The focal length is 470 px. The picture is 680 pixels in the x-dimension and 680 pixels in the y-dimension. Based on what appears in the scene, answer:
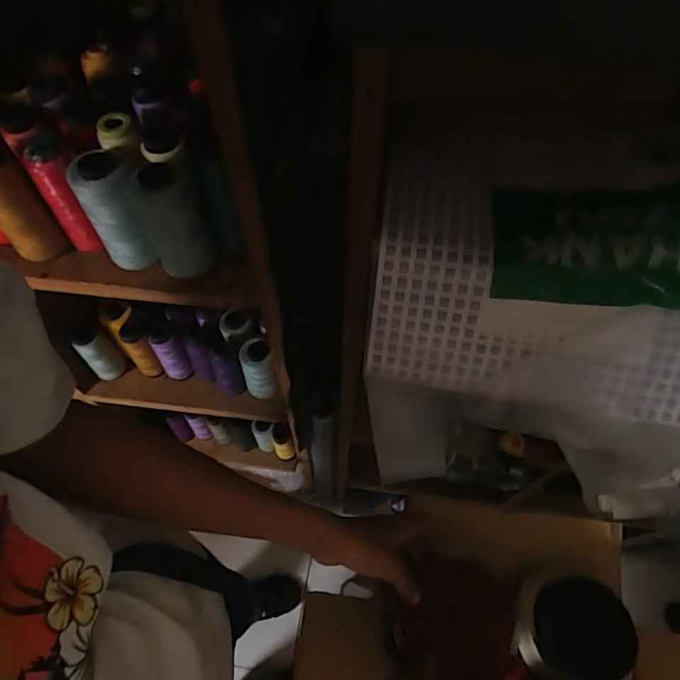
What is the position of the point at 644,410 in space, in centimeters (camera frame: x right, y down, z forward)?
(26.3, 6.1, 40.5)

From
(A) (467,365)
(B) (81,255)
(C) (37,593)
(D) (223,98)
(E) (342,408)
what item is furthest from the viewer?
(E) (342,408)

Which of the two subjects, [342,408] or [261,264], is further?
[342,408]

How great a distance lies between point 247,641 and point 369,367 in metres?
0.995

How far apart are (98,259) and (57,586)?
1.012 ft

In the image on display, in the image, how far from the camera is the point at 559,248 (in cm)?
38.1

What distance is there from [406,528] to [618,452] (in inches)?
8.36

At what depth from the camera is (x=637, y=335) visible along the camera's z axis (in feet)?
1.261

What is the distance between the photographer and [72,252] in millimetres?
479

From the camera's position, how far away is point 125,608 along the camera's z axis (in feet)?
1.127

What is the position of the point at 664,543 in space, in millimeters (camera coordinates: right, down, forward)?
(762, 478, 1100)

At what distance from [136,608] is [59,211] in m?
0.350

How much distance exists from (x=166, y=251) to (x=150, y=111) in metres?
0.130

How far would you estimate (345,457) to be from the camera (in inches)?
30.16

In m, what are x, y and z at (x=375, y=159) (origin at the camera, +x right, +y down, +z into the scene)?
(0.027, -0.140, 0.363)

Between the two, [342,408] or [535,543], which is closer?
[535,543]

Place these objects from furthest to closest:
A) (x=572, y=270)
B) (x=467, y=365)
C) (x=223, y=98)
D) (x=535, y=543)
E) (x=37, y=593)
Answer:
(x=535, y=543) → (x=467, y=365) → (x=572, y=270) → (x=223, y=98) → (x=37, y=593)

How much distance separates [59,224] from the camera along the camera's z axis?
45.7 centimetres

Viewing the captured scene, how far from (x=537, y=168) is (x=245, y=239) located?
278 mm

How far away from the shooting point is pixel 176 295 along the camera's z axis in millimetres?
468

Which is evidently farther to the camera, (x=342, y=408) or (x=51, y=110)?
(x=342, y=408)

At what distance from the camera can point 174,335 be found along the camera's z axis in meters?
0.672

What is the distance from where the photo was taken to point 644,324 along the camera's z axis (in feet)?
1.247
